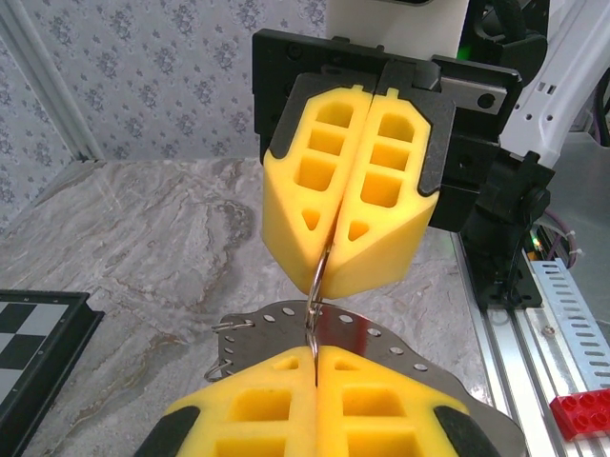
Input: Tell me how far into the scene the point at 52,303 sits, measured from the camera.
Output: ~0.438 meters.
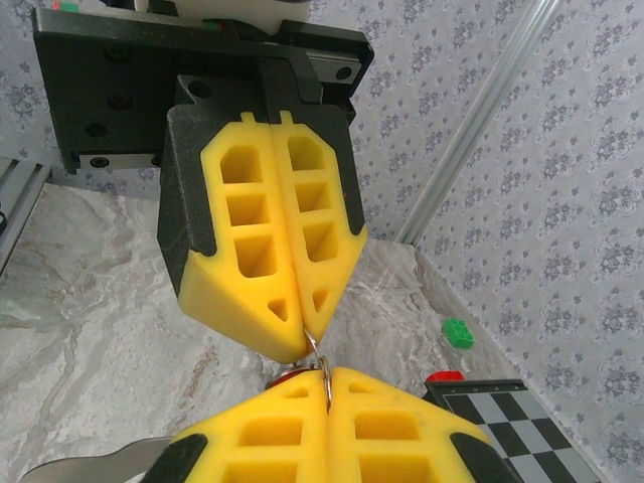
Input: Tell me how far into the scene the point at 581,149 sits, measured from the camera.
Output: ~0.633 meters.
